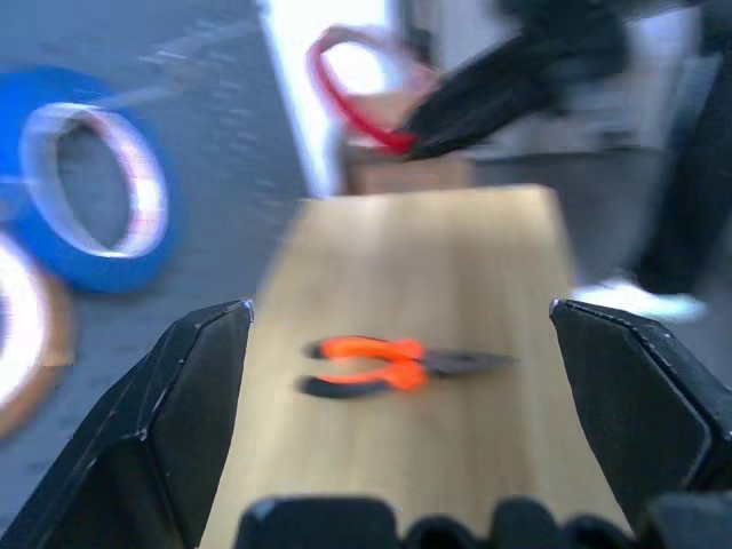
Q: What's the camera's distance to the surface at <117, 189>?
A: The depth is 24.8 cm.
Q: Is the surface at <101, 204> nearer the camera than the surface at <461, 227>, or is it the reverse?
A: The surface at <101, 204>, I think.
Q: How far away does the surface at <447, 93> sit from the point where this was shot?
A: Maybe 20.6 cm.
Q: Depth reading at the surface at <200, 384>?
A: Around 7.5 cm.
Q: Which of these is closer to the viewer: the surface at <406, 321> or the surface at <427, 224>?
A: The closer one is the surface at <406, 321>.
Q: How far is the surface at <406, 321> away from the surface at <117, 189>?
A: Around 24.5 cm, point to point.
